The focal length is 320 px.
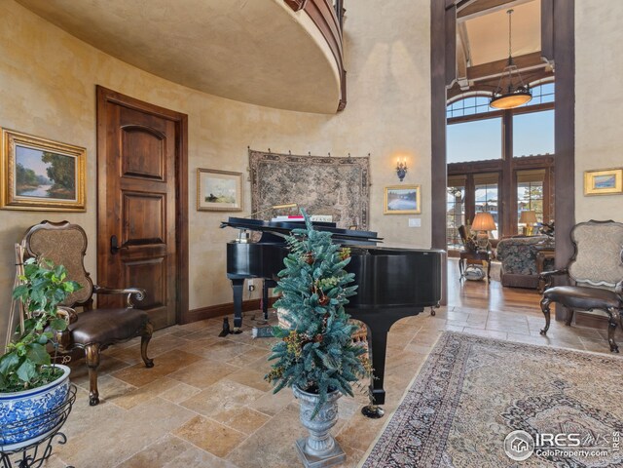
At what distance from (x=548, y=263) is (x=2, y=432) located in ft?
22.7

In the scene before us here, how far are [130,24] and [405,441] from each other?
3.62 meters

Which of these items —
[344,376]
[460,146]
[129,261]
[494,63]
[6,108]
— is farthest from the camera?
[460,146]

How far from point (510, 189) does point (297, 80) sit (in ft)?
29.3

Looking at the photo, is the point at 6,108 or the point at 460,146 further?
the point at 460,146

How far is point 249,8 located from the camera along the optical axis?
8.05 feet

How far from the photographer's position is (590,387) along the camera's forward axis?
7.76 ft

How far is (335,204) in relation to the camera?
5.00 meters

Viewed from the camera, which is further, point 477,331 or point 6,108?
point 477,331

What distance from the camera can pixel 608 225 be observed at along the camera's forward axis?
3641 mm

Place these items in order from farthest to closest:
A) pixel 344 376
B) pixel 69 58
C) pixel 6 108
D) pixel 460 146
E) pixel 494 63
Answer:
pixel 460 146
pixel 494 63
pixel 69 58
pixel 6 108
pixel 344 376

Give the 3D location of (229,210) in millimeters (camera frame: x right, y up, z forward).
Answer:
(-1136, 329, 4387)

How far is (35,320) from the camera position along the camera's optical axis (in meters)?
1.34

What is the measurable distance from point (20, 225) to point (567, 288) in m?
5.24

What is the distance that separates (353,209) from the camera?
16.5ft

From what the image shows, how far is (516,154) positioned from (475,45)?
381 cm

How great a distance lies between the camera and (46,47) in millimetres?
2684

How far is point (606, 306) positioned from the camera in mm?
3098

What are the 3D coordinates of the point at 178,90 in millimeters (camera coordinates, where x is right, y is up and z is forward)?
(-1622, 1753, 3877)

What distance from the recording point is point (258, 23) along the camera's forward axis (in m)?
2.66

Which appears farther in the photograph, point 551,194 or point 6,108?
point 551,194

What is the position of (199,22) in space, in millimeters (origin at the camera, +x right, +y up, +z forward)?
(-925, 1733, 2611)

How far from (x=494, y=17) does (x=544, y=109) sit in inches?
172
